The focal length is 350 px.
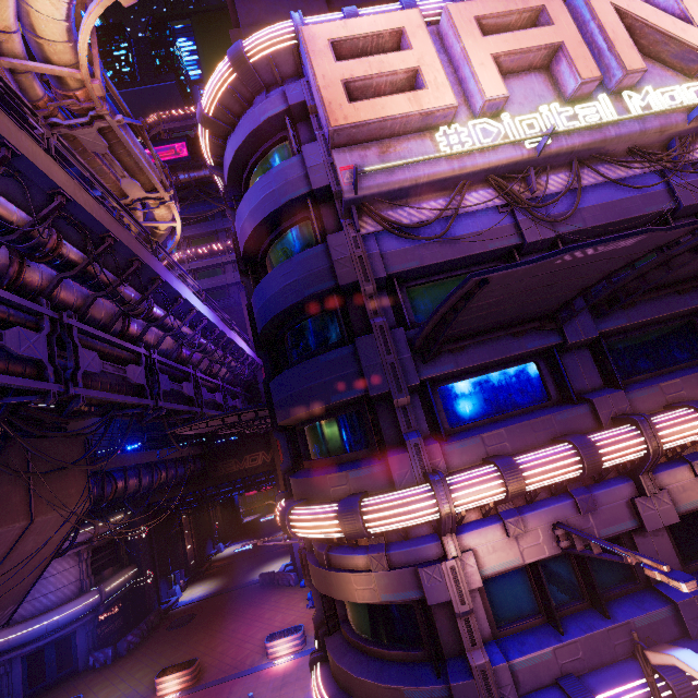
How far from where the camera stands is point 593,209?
33.7ft

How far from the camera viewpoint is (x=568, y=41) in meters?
9.43

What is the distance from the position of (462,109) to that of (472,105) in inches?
10.6

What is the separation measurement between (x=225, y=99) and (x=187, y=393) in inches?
521

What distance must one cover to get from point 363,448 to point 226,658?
20938 mm

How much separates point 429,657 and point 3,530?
500 inches

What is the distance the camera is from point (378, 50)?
971 centimetres

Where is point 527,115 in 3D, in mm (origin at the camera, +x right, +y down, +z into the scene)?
(4870, -6389, 9531)

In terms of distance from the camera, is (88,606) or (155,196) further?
(88,606)

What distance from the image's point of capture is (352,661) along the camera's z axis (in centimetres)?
887

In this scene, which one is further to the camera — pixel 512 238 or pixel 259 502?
pixel 259 502

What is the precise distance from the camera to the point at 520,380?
9750 mm

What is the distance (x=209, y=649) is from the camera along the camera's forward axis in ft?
73.0

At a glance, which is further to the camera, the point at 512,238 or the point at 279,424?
the point at 279,424

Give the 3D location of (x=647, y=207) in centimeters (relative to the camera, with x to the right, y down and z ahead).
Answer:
(885, -419, 1035)

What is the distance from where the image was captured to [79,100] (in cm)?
1210

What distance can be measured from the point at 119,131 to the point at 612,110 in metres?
16.3

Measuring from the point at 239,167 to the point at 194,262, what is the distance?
34.9 m

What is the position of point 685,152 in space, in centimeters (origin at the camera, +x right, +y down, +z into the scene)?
(981, -574, 1017)

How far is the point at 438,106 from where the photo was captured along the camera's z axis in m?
8.79

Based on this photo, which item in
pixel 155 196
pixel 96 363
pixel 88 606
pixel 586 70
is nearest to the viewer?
pixel 586 70

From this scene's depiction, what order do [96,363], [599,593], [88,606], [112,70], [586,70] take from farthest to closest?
1. [112,70]
2. [88,606]
3. [96,363]
4. [586,70]
5. [599,593]

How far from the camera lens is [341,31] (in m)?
9.23
